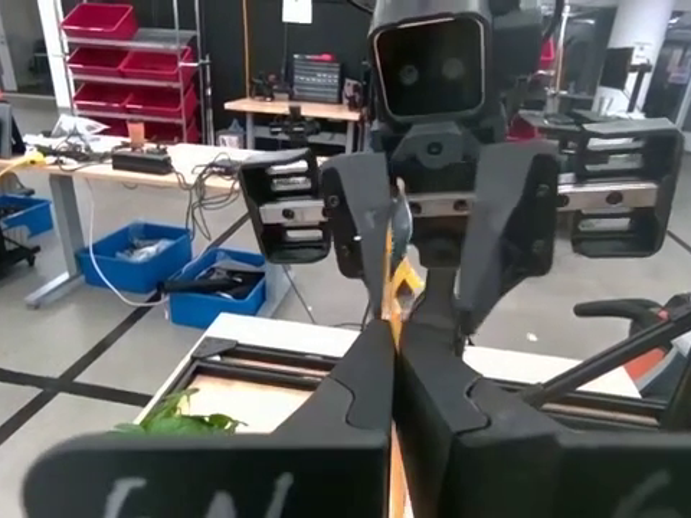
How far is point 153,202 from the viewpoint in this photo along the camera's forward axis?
3.726 meters

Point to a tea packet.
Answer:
[390, 261]

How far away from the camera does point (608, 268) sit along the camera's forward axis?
3.416 m

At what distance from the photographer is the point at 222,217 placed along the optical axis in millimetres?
3766

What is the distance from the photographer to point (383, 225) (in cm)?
17.3

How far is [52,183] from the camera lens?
2556mm

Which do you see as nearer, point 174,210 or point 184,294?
point 184,294

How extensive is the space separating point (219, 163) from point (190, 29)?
10.584 ft

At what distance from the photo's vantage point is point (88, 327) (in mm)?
2359

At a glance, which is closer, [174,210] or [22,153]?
[22,153]

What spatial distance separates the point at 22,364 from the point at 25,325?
360 mm

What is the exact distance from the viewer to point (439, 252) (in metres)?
0.225

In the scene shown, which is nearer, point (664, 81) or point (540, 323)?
point (540, 323)

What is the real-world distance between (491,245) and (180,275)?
249.8 cm

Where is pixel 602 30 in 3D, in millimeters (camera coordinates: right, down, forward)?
(2154, -1913, 3865)

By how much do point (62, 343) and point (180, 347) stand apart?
0.559 m

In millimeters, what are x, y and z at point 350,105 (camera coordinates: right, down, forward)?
(50, -1511, 4600)

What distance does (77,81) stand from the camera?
15.306 ft
